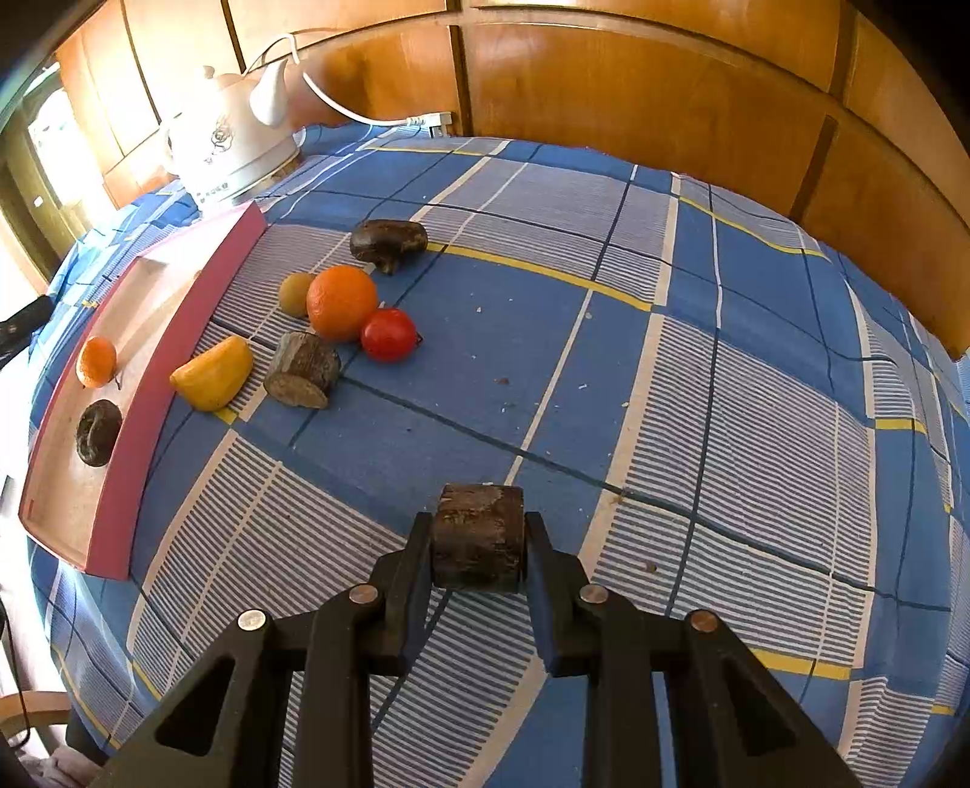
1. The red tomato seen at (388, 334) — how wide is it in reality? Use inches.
Looks like 1.0 inches.
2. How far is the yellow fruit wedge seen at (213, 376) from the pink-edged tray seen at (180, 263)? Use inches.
Straight line: 9.2 inches.
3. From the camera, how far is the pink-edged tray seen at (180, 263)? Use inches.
It's roughly 10.2 inches from the lens.
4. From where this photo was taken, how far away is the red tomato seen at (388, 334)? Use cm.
Roughly 16.5 centimeters.
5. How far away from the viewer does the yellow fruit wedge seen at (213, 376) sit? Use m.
Estimated at 0.157 meters.
